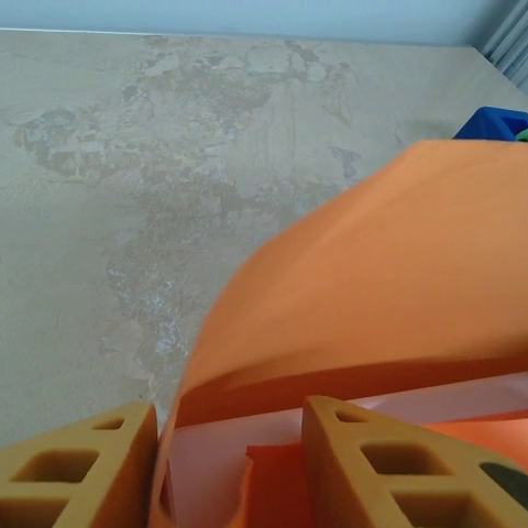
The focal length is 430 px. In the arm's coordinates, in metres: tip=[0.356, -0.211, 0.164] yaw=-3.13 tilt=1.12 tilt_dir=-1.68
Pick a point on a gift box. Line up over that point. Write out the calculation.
Gift box: pixel (218, 463)
Where the gripper would land: (227, 417)
Offset right in the picture ≈ -0.001 m
Offset up in the picture ≈ -0.009 m
Picture right, in the arm's axes = (cos(yaw), sin(yaw)) = (cos(-3.13), sin(-3.13)) = (-1.000, -0.012)
Picture up, in the arm's axes = (-sin(yaw), cos(yaw)) = (0.012, -1.000)
Move = offset right × picture right + offset up × picture up = -0.001 × (-1.000, -0.012) + (-0.009) × (0.012, -1.000) = (0.001, 0.009) m
New position = tip + move = (0.356, -0.211) + (0.001, 0.009) = (0.357, -0.202) m
Distance to move = √(0.001² + 0.009²) = 0.009 m
Lined up already (within 0.02 m)? 0.009 < 0.02, so yes
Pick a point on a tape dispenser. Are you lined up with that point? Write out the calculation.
Tape dispenser: pixel (497, 123)
Where the gripper would land: (227, 417)
Offset right in the picture ≈ 0.266 m
Offset up in the picture ≈ 0.300 m
Picture right, in the arm's axes = (cos(yaw), sin(yaw)) = (cos(-3.13), sin(-3.13)) = (-1.000, -0.012)
Picture up, in the arm's axes = (-sin(yaw), cos(yaw)) = (0.012, -1.000)
Move = offset right × picture right + offset up × picture up = 0.266 × (-1.000, -0.012) + 0.300 × (0.012, -1.000) = (-0.262, -0.303) m
New position = tip + move = (0.356, -0.211) + (-0.262, -0.303) = (0.094, -0.514) m
Distance to move = √((-0.262)² + (-0.303)²) = 0.401 m
Lined up (within 0.02 m)? 0.401 ≥ 0.02, so no
